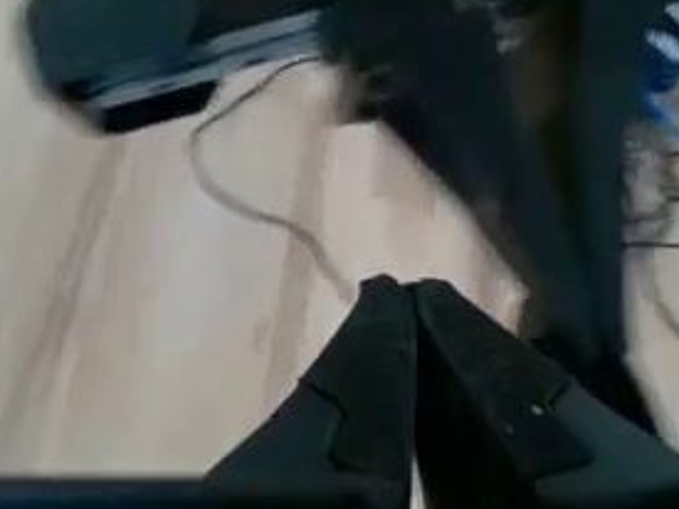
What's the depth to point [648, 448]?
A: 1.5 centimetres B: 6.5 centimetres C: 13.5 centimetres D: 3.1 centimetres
B
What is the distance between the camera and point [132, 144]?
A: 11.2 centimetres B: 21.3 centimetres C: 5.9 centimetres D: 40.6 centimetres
D
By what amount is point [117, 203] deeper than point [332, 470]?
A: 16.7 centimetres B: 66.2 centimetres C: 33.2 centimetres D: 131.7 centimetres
C
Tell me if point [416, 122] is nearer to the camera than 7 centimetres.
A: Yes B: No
B
